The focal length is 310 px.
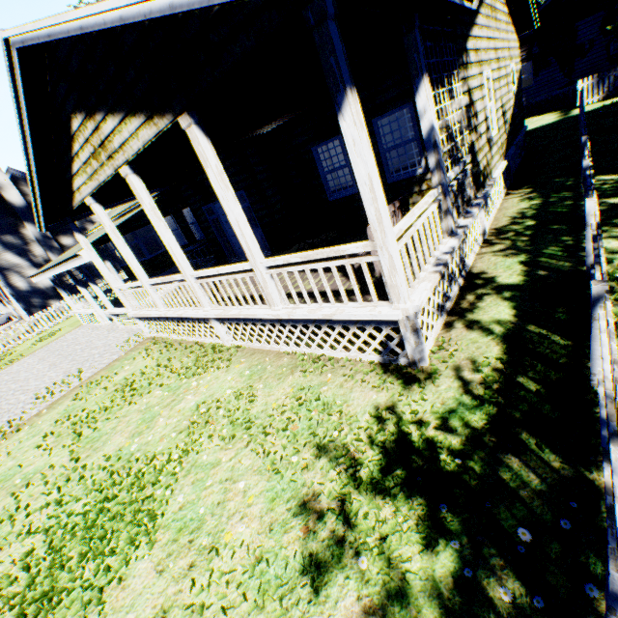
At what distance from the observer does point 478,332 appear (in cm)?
492

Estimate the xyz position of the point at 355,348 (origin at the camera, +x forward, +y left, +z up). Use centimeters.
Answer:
(535, -81, -68)

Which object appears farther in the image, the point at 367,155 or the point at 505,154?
the point at 505,154

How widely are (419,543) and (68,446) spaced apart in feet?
24.0

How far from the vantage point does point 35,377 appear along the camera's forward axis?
12266mm

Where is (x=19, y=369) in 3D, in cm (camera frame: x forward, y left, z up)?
(1438, 1345, -281)

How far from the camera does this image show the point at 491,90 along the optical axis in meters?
8.51

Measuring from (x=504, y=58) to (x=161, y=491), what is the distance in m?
14.9

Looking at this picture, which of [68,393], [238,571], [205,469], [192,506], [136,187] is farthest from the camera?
[68,393]

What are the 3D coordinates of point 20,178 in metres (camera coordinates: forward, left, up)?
(24.91, 23.23, 10.55)

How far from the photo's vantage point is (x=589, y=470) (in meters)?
2.78

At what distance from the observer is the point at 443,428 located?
12.1 feet

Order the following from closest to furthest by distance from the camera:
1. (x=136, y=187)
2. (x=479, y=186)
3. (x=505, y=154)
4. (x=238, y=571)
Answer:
1. (x=238, y=571)
2. (x=136, y=187)
3. (x=479, y=186)
4. (x=505, y=154)

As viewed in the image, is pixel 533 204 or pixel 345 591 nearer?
pixel 345 591

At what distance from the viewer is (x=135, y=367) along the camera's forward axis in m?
9.14

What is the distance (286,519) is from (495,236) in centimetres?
774

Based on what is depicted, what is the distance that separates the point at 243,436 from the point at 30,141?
25.2 feet

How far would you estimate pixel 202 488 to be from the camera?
14.0 ft

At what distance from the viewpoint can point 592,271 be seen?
4.70m

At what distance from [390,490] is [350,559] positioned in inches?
29.9

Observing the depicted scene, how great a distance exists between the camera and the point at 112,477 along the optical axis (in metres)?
5.12

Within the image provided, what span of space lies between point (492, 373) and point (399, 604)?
2.83 m

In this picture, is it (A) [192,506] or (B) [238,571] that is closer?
(B) [238,571]
